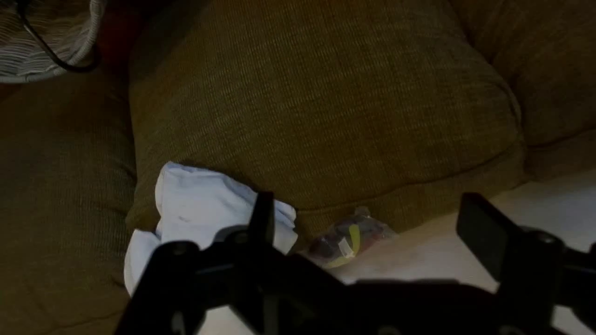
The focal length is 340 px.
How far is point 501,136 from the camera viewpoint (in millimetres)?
391

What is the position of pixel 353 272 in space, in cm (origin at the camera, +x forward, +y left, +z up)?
(57.3, -9.0, -17.5)

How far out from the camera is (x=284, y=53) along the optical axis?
0.42 meters

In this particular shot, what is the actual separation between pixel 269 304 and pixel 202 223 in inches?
11.55

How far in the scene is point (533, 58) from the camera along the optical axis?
392mm

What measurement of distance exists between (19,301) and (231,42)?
0.50m

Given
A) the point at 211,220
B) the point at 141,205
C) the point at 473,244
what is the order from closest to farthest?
the point at 473,244 < the point at 211,220 < the point at 141,205

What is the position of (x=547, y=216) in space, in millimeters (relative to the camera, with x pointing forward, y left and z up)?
(527, -381, -73)

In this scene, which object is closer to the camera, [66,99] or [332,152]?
[332,152]

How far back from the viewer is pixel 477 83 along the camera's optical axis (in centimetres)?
38.4

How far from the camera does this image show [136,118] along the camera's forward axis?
0.55 metres

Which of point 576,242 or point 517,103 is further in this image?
point 576,242

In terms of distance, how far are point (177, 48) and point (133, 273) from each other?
31.5 cm

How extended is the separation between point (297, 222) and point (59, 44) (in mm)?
358

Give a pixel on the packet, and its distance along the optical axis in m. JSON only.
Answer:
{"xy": [349, 239], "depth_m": 0.434}

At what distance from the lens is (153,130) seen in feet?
1.60

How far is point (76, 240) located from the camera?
490 millimetres

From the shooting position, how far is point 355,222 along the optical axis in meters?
0.41
